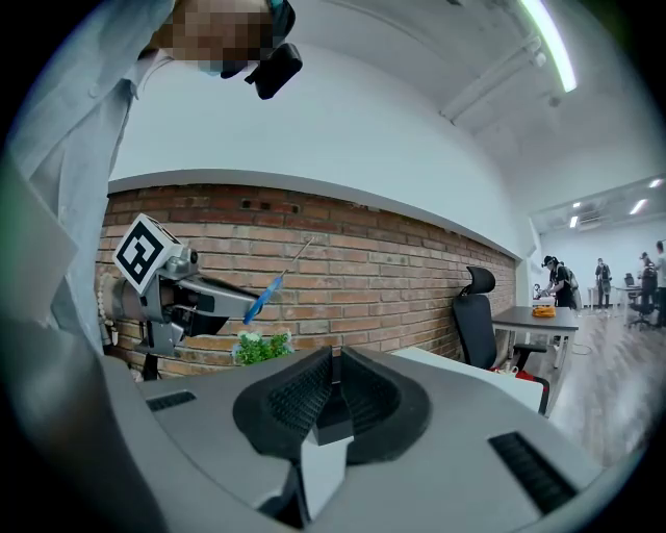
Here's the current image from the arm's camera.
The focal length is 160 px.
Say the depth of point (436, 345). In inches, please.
32.4 in
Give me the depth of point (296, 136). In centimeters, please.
50.2 cm
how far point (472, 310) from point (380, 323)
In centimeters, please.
69.7 cm
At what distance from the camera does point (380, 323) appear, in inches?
27.6 in
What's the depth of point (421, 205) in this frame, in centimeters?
68.6 cm
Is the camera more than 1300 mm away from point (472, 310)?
no
